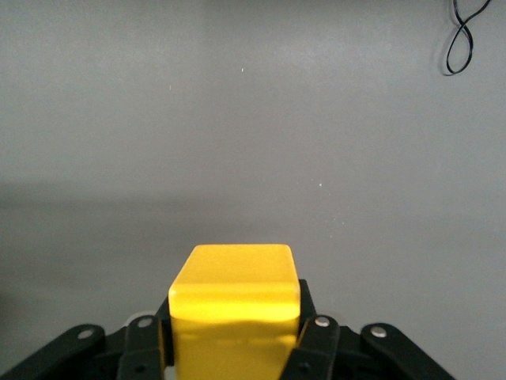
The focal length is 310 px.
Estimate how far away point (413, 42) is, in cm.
48.3
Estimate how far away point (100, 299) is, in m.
0.610
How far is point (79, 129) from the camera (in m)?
0.521
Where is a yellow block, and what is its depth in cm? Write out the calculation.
Location: (234, 294)
Edge pixels: (170, 312), (299, 312)
Span in the image = 299 - 170 = 129 px
True span ≈ 4.6 cm
Distance = focal length * true span / span in the image = 310 * 4.6 / 129 = 11.1 cm
